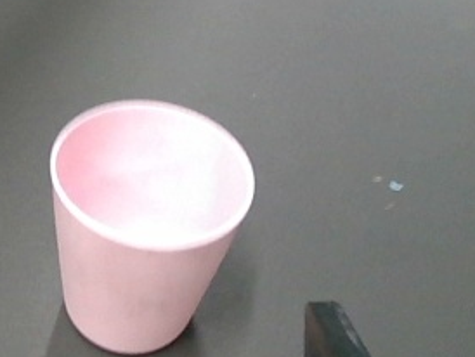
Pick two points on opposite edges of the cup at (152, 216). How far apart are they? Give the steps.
Physical size ≈ 10.1 cm
Opposite edges: (152, 101), (152, 350)
Size in pixels = 350 - 101 = 249 px
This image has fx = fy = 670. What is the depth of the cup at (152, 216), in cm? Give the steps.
Distance from the camera = focal length × physical size / size in pixels = 670 × 10.1 / 249 = 27.2 cm
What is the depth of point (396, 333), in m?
0.302
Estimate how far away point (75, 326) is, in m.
0.284
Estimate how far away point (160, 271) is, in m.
0.231
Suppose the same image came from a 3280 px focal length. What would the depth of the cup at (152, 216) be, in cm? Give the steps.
Distance from the camera = focal length × physical size / size in pixels = 3280 × 10.1 / 249 = 133.0 cm
